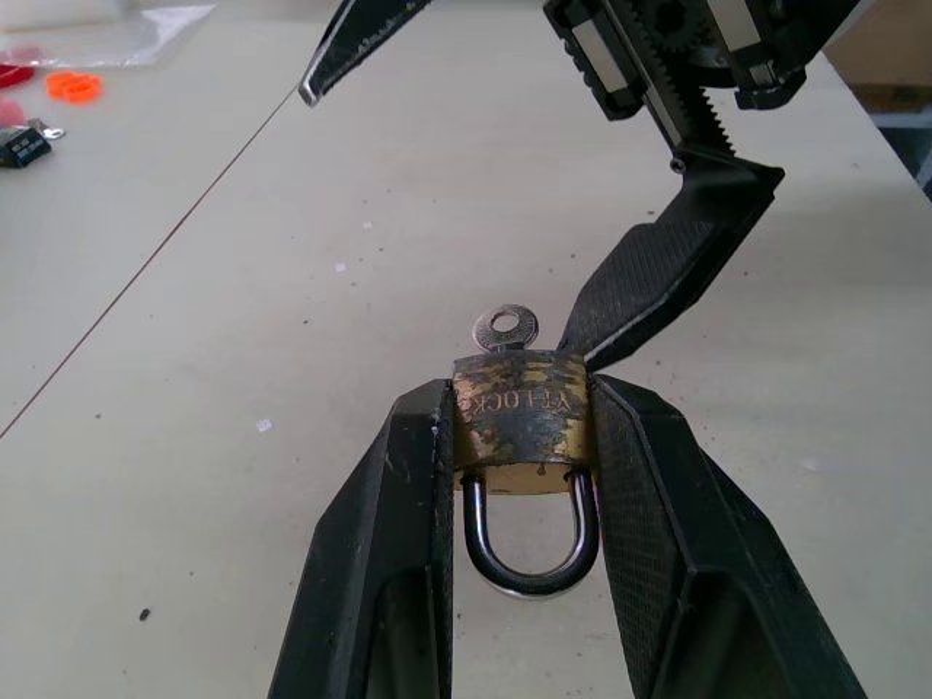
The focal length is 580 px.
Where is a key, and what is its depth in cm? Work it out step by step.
Pixel: (506, 326)
Edge pixels: (471, 331), (538, 323)
Span in pixels = sqrt((538 - 471)^2 + (331 - 323)^2) = 67 px
Real span ≈ 1.3 cm
Depth = focal length * real span / span in pixels = 580 * 1.3 / 67 = 11.3 cm
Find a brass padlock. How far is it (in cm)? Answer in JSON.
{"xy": [520, 424], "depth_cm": 9.1}
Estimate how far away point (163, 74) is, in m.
0.450
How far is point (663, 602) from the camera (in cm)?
6.2
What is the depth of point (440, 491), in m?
0.069
